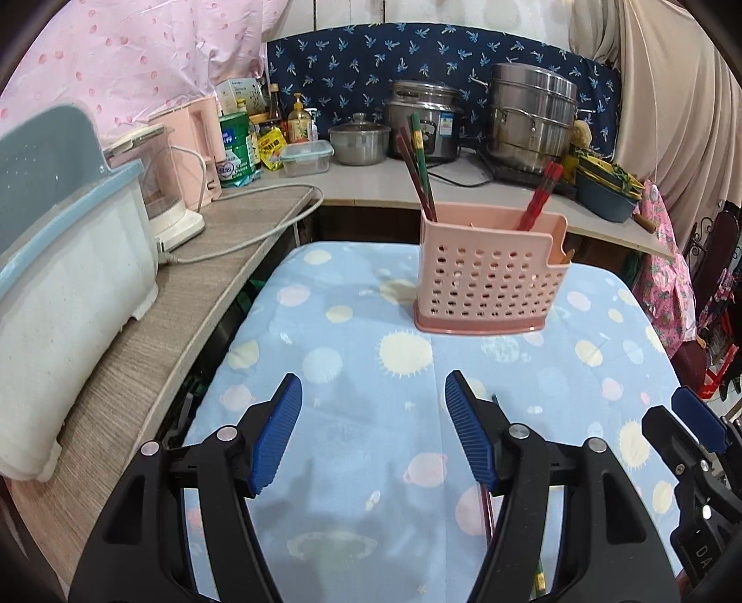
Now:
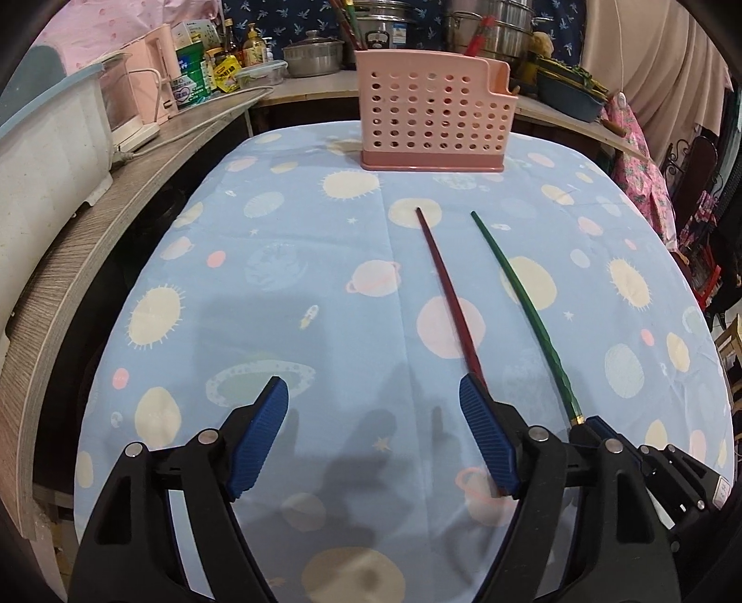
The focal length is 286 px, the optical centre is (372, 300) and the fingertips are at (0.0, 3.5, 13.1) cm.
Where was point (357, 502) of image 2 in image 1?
out of view
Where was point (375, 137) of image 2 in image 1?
[433, 305]
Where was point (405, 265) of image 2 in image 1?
[451, 456]
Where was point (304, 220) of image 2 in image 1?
[365, 397]
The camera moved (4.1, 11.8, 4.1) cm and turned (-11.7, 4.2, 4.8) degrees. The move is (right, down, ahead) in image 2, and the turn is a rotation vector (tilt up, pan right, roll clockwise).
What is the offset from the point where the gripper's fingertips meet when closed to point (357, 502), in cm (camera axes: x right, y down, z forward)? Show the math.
Match in image 1: out of view, so can't triangulate
Depth by eye ≈ 12.3 cm
Right of the camera ≈ -0.8 cm
Down from the camera ≈ 10.7 cm
From the fingertips = (right, down, depth) − fingertips = (-0.8, 10.7, 12.3) − (0.0, 3.5, 13.1) = (-0.8, 7.2, -0.8) cm
Would the fingertips close on that exact spot? no
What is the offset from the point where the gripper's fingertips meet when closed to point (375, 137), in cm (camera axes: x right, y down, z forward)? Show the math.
Match in image 1: (433, 305)
Lens distortion: too large to triangulate
Depth by eye ≈ 28.5 cm
Right of the camera ≈ 0.4 cm
Down from the camera ≈ -18.4 cm
From the fingertips = (right, down, depth) − fingertips = (0.4, -18.4, 28.5) − (0.0, 3.5, 13.1) = (0.4, -21.9, 15.4) cm
Would the fingertips close on that exact spot? no
